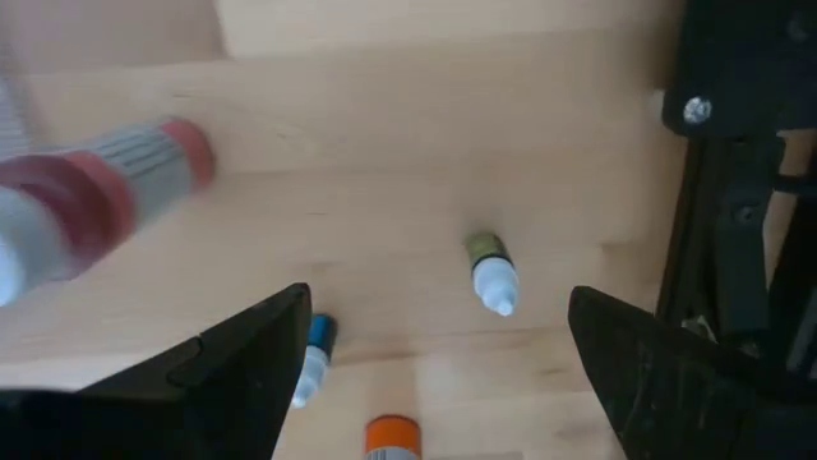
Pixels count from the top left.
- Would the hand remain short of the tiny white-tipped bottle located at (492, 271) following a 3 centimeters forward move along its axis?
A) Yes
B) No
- A)
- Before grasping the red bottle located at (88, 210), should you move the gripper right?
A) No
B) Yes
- A)
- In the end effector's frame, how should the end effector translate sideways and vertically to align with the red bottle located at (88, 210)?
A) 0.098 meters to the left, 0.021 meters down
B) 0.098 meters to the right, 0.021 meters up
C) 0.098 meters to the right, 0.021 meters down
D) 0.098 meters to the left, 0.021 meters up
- D)
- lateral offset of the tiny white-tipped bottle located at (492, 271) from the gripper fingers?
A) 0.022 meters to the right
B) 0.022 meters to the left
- A)
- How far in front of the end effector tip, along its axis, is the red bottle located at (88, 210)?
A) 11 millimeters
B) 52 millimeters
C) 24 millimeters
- A)
